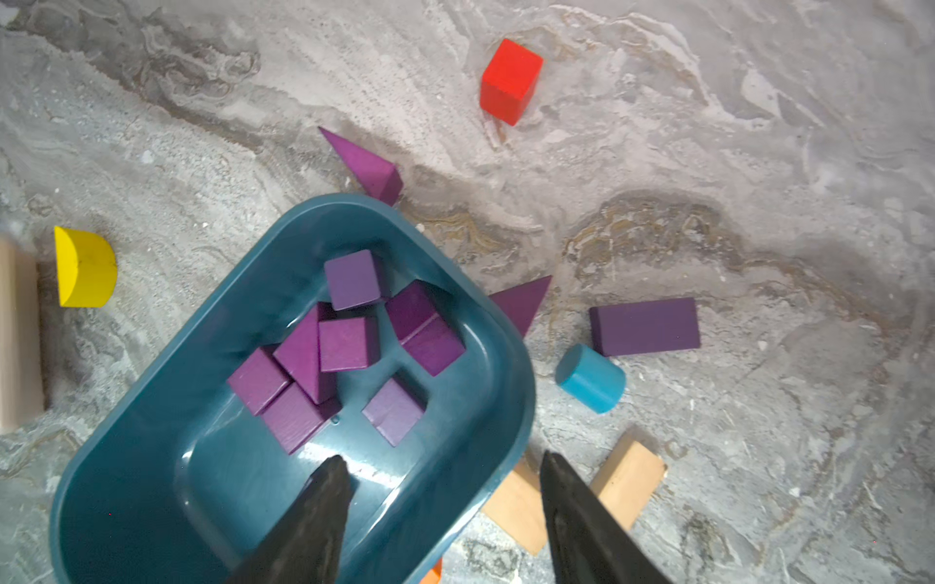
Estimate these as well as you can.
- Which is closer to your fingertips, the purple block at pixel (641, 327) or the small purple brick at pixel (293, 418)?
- the small purple brick
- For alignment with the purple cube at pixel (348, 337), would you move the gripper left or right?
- left
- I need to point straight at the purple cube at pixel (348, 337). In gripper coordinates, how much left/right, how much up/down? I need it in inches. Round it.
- left: 2 in, then down: 1 in
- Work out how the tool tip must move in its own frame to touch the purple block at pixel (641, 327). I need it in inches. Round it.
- right: 5 in, then down: 1 in, then forward: 4 in
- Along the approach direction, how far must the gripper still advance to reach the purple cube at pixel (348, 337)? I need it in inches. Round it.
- 4 in
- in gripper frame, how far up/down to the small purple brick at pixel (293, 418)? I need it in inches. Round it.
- down: 3 in
